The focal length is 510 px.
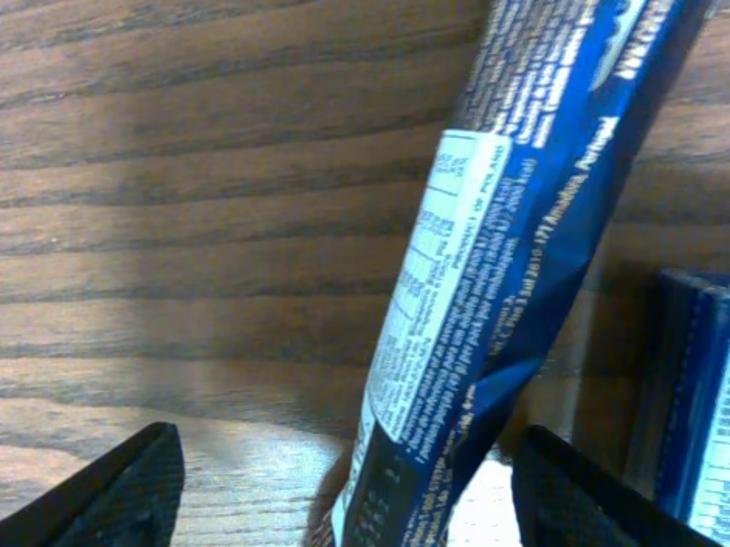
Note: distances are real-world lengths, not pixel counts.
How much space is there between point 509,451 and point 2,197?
0.379 ft

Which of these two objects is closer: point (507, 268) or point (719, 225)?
point (507, 268)

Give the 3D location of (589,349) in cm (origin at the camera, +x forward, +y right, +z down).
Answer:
(9.5, 4.1, 1.4)

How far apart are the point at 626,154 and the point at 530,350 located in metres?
0.028

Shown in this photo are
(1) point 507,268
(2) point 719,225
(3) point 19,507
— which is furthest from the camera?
(3) point 19,507

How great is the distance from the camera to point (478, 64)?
70mm

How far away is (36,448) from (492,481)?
0.336ft

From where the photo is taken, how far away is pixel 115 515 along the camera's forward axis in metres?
0.070

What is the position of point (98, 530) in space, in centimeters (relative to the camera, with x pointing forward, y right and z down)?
(6.5, -3.6, 3.4)

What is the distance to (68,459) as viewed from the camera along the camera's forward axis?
0.112 meters

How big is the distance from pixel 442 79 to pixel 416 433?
5.9cm

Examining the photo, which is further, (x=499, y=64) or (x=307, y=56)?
(x=307, y=56)

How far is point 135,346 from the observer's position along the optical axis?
0.104m

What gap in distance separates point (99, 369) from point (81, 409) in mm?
12

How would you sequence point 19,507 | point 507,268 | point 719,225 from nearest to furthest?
1. point 507,268
2. point 719,225
3. point 19,507

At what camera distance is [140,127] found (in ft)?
0.309

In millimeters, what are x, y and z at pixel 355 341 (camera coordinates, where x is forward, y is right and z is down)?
(99, -2, 13)

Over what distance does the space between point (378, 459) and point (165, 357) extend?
56mm

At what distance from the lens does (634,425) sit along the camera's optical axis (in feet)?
0.312

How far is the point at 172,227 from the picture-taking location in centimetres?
9.8

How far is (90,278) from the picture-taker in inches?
4.01

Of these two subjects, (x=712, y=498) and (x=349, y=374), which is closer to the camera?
(x=712, y=498)

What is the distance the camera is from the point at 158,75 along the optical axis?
9.2 cm
